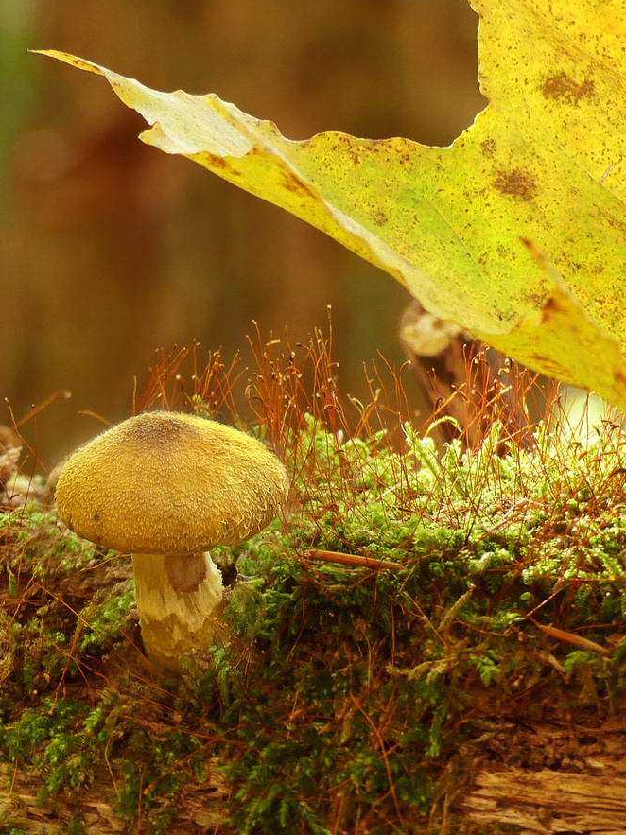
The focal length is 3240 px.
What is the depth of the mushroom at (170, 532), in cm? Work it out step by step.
Opposite edges: (256, 439), (147, 654)
True span ≈ 3.3 cm
Span in pixels = √((256 − 147)² + (654 − 439)²) = 241 px
Depth = focal length × true span ÷ span in pixels = 3240 × 3.3 ÷ 241 = 44.4 cm
